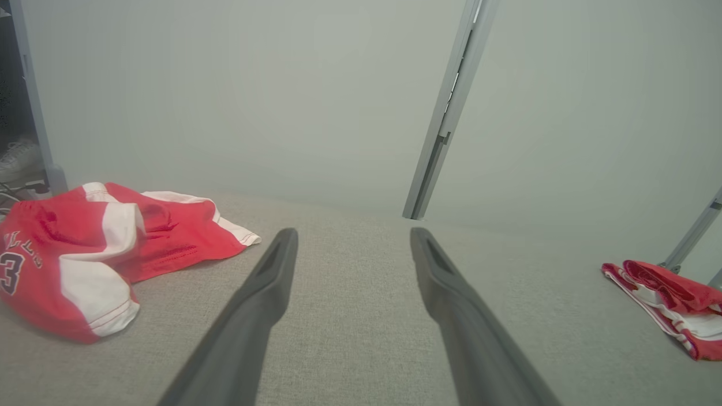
If you measured straight from the spot at pixel (472, 151) to the crumpled garment at (94, 255) with a ruler, what would you get? Roughly is fine. Don't use digits.
=> seventy-nine centimetres
Determine the distance from the spot at pixel (469, 199) to the spot at pixel (417, 12). Roughly is fine. Don't use digits.
=> fifty-one centimetres
distance from camera to the crumpled garment at (94, 255)? Roughly is fine. Don't use digits.
=> twenty-three centimetres
If I drew a straight line from the spot at pixel (490, 130) to the spot at pixel (614, 237), how long would it be? Roughly is fine. Don't use digits.
=> sixty-one centimetres
Quick check: how far is the spot at pixel (389, 320) from the spot at pixel (465, 78)? Roughly is fine. Don't use digits.
=> sixty-four centimetres
